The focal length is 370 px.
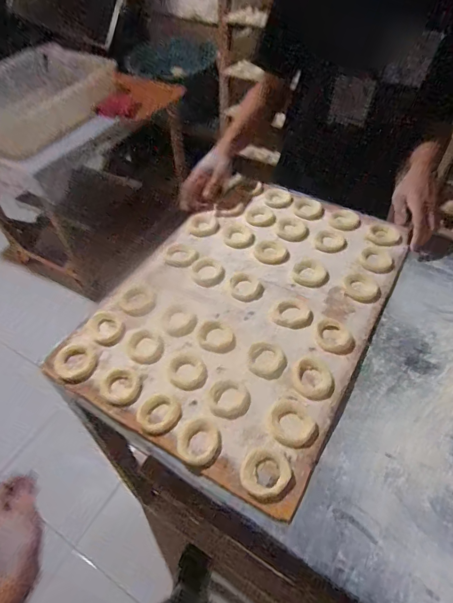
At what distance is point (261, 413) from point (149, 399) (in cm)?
16.3

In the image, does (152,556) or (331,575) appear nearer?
(331,575)

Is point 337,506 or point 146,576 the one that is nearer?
point 337,506

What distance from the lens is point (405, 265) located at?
707 mm

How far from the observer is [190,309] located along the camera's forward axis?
25.32 inches

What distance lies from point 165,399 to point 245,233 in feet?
1.259

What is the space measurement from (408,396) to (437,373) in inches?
2.59

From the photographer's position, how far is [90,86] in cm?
159.2

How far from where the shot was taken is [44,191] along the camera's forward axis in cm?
148.1

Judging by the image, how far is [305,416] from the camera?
510 millimetres

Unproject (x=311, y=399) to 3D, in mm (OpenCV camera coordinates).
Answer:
(122, 140, 533)

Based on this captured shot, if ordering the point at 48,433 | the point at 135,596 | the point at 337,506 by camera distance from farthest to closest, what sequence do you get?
the point at 48,433 > the point at 135,596 > the point at 337,506

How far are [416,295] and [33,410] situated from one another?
156.0 centimetres

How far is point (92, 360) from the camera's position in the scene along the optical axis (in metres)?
0.586

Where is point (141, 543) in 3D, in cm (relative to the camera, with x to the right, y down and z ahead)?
(-30.4, 86.2, 132.7)

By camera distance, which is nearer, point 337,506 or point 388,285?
point 337,506

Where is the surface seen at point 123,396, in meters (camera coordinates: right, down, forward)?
(-0.150, 0.139, 0.545)

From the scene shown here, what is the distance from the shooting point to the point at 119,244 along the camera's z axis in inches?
83.63

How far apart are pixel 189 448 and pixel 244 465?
0.245ft

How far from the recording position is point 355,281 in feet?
2.216

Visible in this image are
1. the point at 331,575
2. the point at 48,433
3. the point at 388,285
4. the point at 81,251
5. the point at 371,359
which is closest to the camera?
the point at 331,575

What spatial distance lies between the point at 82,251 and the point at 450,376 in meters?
1.891

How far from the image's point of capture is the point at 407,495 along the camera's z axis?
454mm
